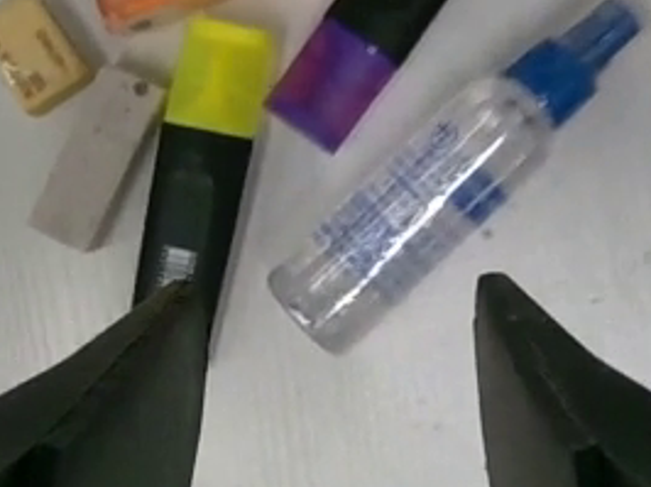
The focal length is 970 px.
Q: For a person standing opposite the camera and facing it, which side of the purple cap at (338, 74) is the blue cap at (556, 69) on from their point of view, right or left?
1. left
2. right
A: 1
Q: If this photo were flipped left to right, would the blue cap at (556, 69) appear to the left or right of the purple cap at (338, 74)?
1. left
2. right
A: 1
